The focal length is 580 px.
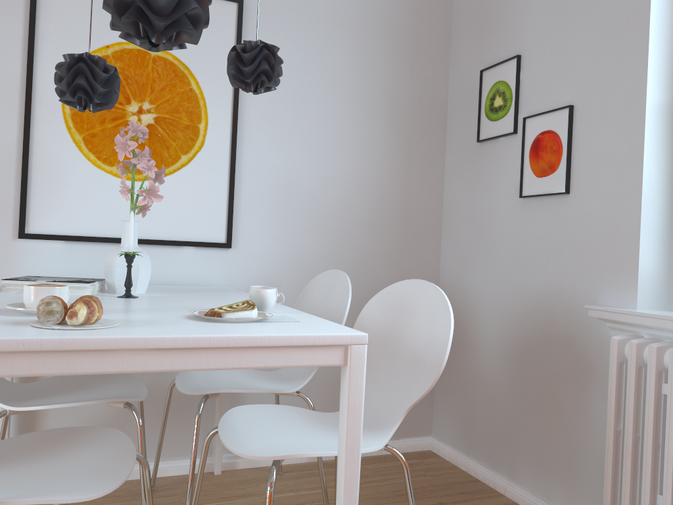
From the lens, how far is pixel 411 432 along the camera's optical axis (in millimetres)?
2806

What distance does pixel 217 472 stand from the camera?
7.84ft

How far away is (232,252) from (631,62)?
162 cm

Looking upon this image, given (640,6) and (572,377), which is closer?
(640,6)

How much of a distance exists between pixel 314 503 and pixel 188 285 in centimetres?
98

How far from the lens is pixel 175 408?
7.82 feet

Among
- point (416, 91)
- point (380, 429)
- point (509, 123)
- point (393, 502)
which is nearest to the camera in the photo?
point (380, 429)

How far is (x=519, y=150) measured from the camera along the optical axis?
2367 millimetres

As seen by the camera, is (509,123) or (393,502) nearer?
(393,502)

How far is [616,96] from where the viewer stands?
1.94 m

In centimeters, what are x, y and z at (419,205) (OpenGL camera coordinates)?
(48, 20, -281)

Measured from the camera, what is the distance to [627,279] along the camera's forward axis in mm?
1871

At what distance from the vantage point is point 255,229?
2500 mm

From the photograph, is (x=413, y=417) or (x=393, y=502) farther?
(x=413, y=417)

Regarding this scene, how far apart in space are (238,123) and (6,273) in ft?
3.50

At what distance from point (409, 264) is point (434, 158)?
20.9 inches

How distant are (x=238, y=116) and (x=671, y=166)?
1616mm

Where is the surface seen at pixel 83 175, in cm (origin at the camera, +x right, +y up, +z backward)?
(-90, 27, -223)

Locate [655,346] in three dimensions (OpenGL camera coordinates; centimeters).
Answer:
(94, -28, -163)

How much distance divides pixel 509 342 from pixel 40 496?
1.83 m

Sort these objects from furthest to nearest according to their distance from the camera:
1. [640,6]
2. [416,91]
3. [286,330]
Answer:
[416,91]
[640,6]
[286,330]

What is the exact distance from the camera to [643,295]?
1845 mm

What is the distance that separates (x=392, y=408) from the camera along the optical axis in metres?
1.66
